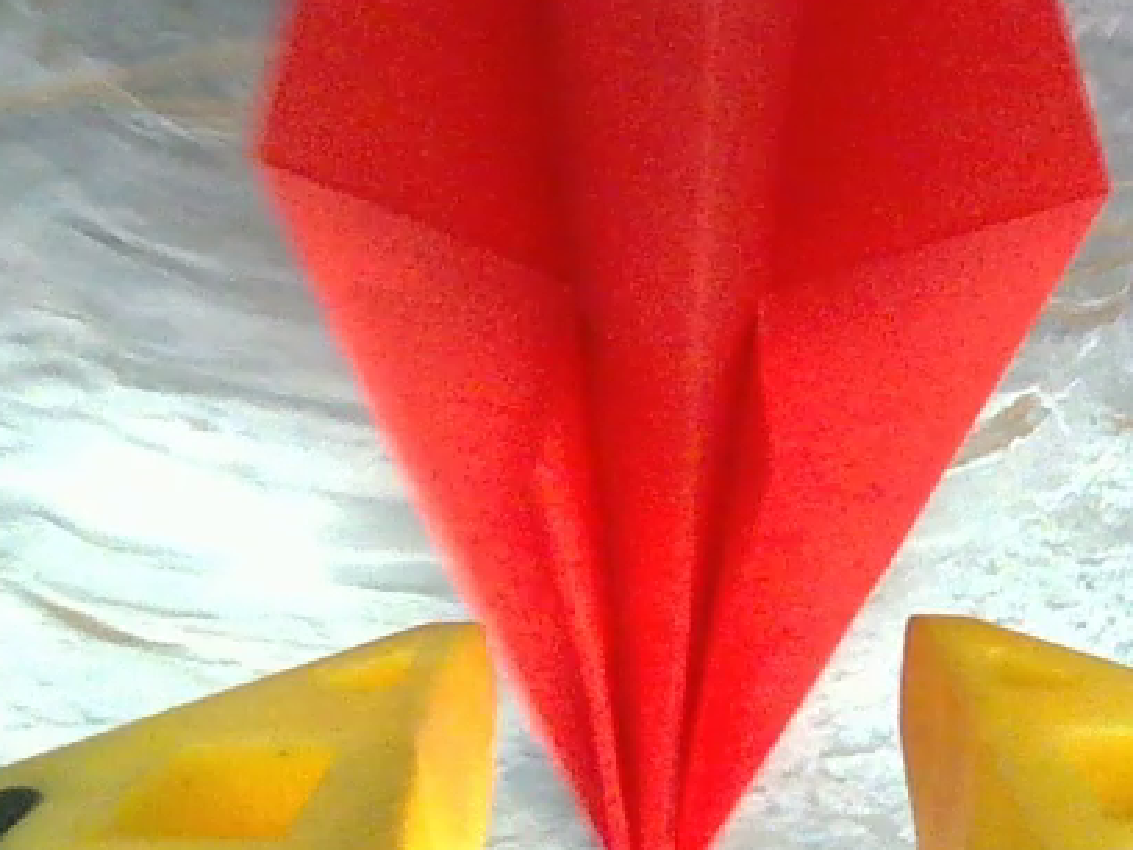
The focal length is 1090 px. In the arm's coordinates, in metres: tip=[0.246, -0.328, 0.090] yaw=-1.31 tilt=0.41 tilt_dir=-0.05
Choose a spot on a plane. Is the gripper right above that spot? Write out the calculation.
Plane: pixel (678, 243)
Where the gripper would land: (646, 535)
Gap right in the picture ≈ 0.004 m
Gap up in the picture ≈ 0.036 m
Picture right, in the arm's axes = (cos(yaw), sin(yaw)) = (cos(-1.31), sin(-1.31)) = (0.258, -0.966)
Picture up, in the arm's axes = (-sin(yaw), cos(yaw)) = (0.966, 0.258)
Move = gap right × picture right + gap up × picture up = 0.004 × (0.258, -0.966) + 0.036 × (0.966, 0.258) = (0.036, 0.005) m
Target = tip + move = (0.246, -0.328) + (0.036, 0.005) = (0.282, -0.323) m
Length of the move = √(0.036² + 0.005²) = 0.036 m
Lined up (within 0.02 m)? 0.036 ≥ 0.02, so no
